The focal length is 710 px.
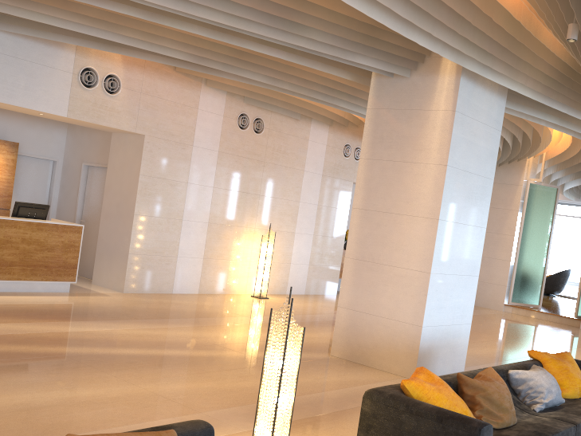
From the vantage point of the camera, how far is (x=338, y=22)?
24.8 feet

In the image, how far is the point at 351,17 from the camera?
7.63 m

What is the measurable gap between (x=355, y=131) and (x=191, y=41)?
7.07 m

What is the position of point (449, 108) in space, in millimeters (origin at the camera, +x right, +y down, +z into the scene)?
(1825, -1250, 8037)

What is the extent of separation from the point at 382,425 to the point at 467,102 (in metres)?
4.70

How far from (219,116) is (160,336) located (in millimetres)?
5367

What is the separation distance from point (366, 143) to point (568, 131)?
376cm

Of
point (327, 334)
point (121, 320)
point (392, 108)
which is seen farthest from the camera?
point (327, 334)

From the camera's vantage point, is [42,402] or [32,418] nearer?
[32,418]

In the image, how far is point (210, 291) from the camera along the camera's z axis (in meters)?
13.2

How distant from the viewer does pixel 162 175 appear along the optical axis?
12.1 m

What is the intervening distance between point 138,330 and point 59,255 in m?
2.69

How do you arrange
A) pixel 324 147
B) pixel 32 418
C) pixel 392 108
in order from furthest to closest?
pixel 324 147 → pixel 392 108 → pixel 32 418

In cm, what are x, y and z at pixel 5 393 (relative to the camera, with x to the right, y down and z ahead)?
(-219, 136, 559)

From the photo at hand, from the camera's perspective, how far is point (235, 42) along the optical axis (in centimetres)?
822

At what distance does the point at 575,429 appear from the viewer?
5.56m

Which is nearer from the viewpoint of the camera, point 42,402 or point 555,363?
point 42,402

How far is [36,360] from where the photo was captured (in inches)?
264

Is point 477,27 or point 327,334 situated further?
point 327,334

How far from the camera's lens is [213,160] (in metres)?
12.9

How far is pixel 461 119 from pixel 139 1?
3.72 metres

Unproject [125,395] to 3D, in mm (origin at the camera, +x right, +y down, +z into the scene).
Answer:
(-1366, 1478, 5930)

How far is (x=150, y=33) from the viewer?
9.22m
